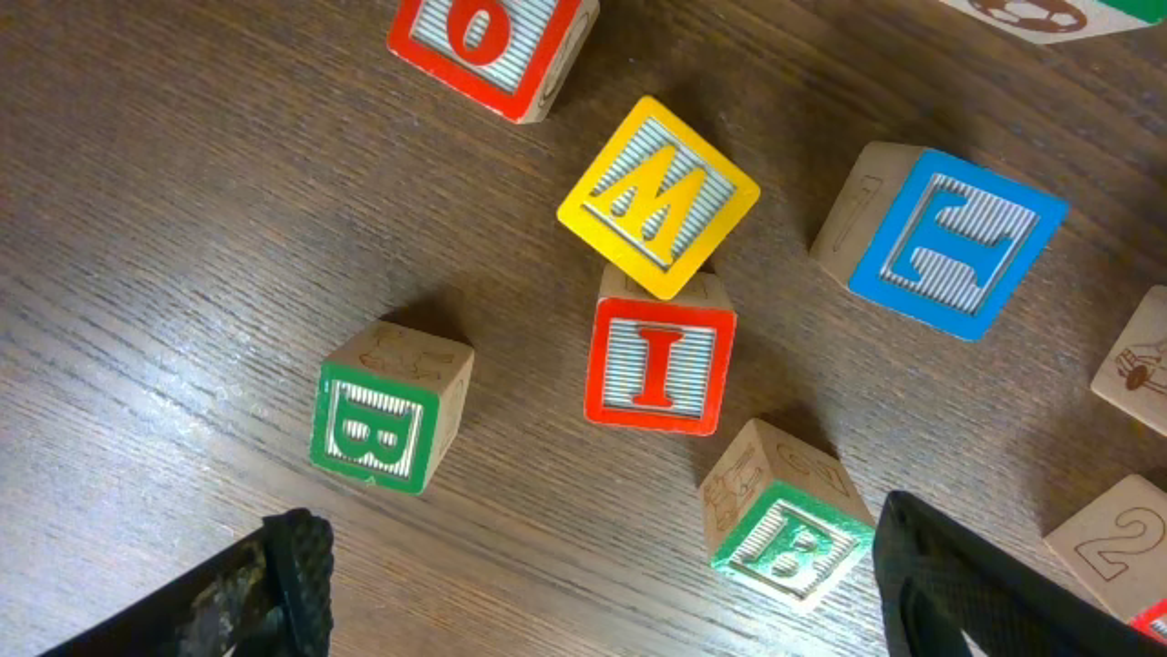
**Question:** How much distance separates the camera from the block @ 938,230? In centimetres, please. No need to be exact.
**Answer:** around 11 cm

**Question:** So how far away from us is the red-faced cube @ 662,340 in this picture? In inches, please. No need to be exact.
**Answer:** around 5 in

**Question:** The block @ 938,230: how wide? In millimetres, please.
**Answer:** around 40 mm

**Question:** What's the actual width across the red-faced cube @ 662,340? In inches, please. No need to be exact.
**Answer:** around 1 in

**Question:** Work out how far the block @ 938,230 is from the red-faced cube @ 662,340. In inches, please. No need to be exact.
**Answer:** around 2 in

